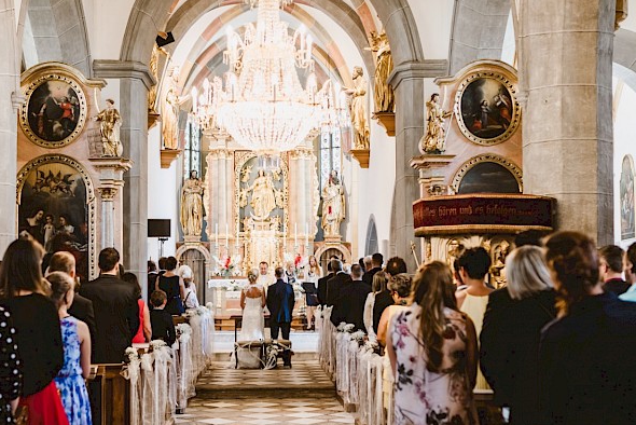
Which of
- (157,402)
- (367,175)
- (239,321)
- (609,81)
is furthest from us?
(367,175)

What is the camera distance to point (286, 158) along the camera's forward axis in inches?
1173

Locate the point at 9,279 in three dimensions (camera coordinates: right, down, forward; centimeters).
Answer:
(-126, 27, 382)

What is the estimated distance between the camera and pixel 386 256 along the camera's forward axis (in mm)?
18968

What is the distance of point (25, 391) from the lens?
3.60m

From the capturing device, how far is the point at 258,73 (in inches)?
560

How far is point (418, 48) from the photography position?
1378cm

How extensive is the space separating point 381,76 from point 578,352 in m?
14.5

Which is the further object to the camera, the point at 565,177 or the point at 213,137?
the point at 213,137

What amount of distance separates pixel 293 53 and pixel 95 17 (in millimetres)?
2915

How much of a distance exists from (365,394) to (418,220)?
169cm

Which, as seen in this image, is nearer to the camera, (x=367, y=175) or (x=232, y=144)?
(x=367, y=175)

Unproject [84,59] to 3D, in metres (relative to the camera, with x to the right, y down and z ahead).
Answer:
(-3.28, -2.15, 13.30)

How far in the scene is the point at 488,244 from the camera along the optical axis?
8.67 metres

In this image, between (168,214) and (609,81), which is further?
(168,214)

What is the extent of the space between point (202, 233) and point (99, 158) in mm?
18932

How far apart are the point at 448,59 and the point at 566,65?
4.52m

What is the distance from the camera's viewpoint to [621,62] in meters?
14.5

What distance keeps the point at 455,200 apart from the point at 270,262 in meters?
19.4

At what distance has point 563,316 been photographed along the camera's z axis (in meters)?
3.16

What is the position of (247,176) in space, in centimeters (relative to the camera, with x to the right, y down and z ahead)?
(-223, -114, 3005)

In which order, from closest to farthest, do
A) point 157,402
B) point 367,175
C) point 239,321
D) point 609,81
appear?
1. point 157,402
2. point 609,81
3. point 239,321
4. point 367,175

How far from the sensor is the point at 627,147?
18375 millimetres
